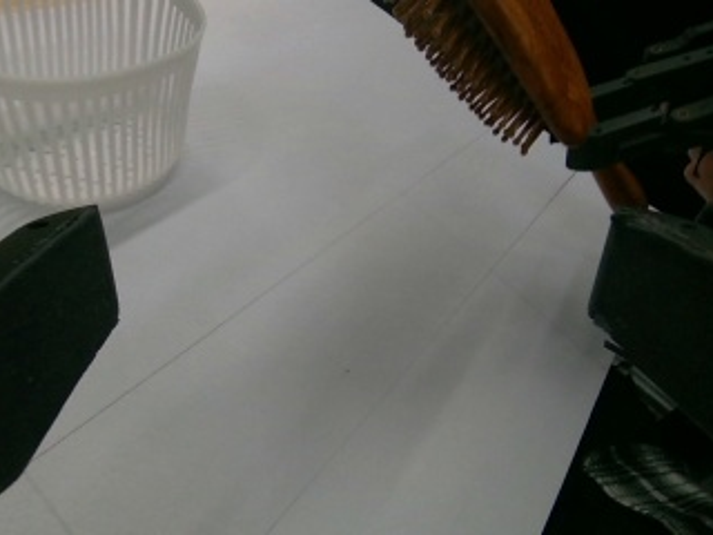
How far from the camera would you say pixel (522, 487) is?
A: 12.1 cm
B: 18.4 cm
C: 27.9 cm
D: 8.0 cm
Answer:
C
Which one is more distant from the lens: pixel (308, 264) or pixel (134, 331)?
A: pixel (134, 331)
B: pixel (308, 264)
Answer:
B
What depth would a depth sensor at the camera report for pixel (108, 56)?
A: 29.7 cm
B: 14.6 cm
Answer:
A
